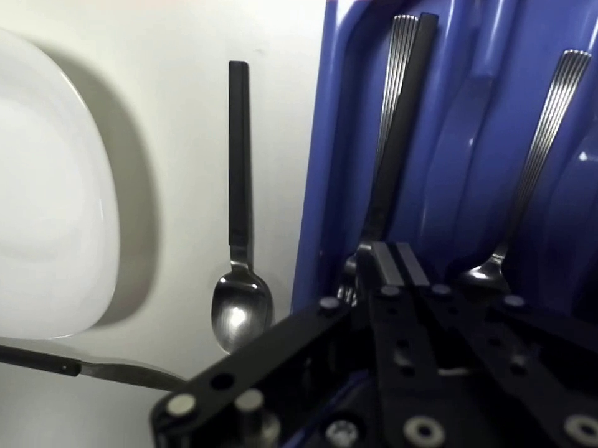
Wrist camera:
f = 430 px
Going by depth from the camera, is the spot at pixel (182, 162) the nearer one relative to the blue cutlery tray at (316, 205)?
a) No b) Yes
a
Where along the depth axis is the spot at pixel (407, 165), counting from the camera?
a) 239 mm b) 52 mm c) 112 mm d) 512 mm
a
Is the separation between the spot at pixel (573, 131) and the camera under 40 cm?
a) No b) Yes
b
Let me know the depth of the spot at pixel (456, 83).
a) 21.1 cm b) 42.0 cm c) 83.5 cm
a
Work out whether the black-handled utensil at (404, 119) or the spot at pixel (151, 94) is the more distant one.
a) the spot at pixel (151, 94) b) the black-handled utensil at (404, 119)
a
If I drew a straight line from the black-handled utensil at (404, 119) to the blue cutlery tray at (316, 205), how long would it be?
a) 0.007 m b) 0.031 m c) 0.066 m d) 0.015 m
c
